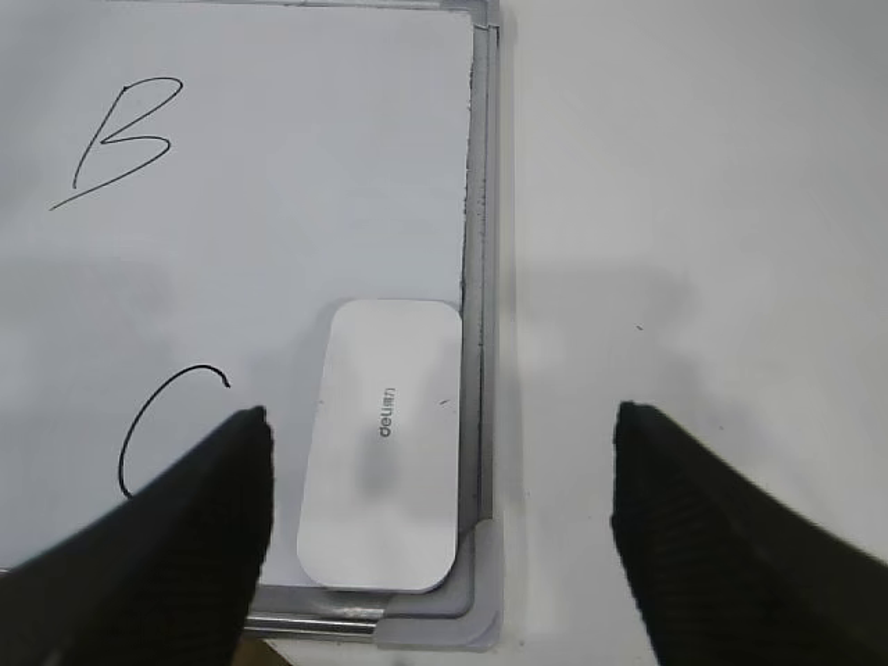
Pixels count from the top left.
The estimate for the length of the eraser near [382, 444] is 132 millimeters.
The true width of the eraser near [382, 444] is 62 millimeters.
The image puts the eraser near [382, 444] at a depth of 284 millimeters.
